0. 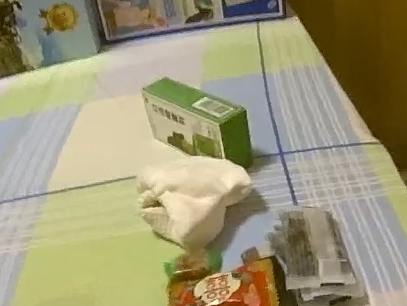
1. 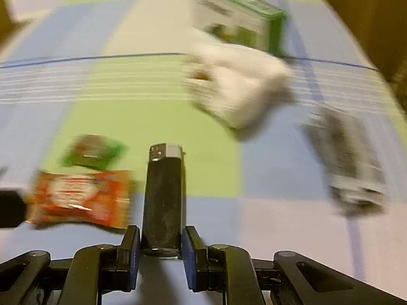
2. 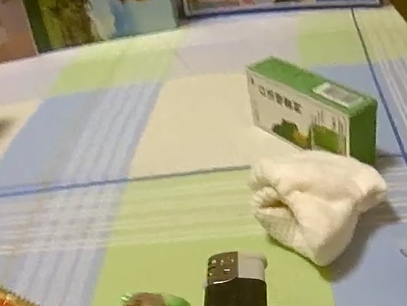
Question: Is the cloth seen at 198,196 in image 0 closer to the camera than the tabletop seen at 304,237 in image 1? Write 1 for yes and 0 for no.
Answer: 0

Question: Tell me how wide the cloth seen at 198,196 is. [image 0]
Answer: 7 centimeters

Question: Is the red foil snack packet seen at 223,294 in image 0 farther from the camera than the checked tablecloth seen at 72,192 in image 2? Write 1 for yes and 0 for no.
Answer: 0

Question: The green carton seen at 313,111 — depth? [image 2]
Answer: 37 centimeters

